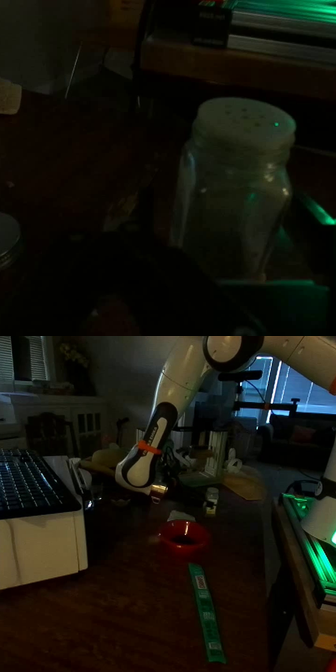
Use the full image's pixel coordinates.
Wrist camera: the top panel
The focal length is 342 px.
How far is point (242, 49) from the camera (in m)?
0.35
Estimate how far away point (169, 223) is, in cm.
23.9
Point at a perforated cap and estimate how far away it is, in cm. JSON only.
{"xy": [245, 127], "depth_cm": 13.3}
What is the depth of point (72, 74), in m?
2.47
